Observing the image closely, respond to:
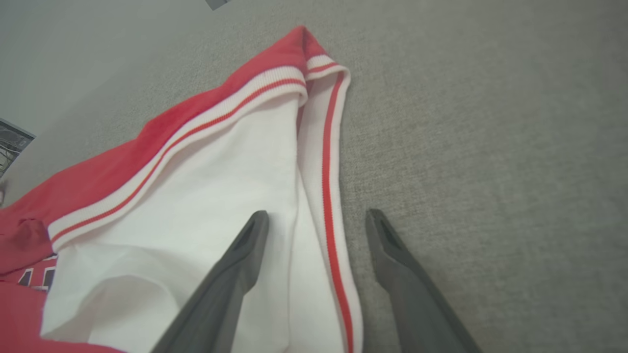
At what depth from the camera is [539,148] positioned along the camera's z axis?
0.238 ft

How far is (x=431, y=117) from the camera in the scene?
0.300ft

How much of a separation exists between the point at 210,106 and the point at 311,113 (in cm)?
4.9

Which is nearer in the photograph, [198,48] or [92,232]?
[92,232]

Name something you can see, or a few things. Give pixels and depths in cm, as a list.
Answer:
- striped hem (326,196): 9.4 cm

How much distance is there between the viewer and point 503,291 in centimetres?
6.3

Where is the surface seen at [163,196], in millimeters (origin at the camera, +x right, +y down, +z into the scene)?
(-78, 0, 124)

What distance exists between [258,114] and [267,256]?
0.063 metres

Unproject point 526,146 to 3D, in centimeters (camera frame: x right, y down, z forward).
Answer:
(6.7, -1.6, 7.4)

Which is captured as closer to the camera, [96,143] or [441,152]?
[441,152]

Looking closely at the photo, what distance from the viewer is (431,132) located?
89mm

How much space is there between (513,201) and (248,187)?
0.098 m

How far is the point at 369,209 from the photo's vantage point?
0.285 ft

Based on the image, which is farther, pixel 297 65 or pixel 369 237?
pixel 297 65

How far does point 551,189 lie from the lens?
2.64 inches

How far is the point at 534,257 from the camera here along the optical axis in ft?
0.206

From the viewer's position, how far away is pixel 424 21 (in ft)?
0.376
